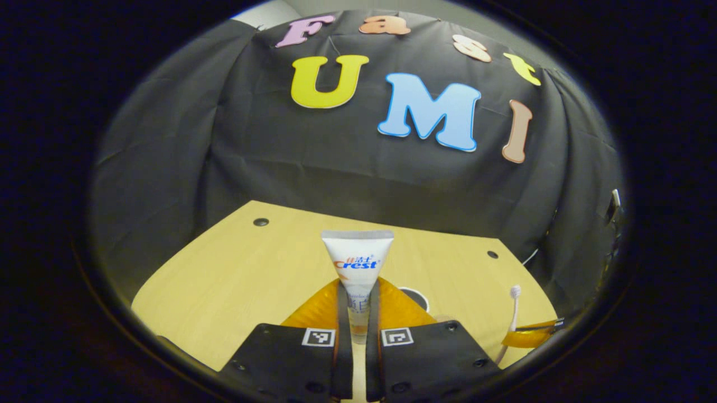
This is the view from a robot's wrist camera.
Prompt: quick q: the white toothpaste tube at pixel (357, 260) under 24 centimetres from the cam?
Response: yep

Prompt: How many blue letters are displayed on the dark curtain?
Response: There is one blue letter on the dark curtain.

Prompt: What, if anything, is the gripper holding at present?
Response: The gripper is holding a white tube of Crest toothpaste.

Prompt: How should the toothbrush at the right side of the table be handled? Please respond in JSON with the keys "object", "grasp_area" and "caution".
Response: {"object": "toothbrush", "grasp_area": "the handle", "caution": "Avoid touching the bristles so that they remain clean."}

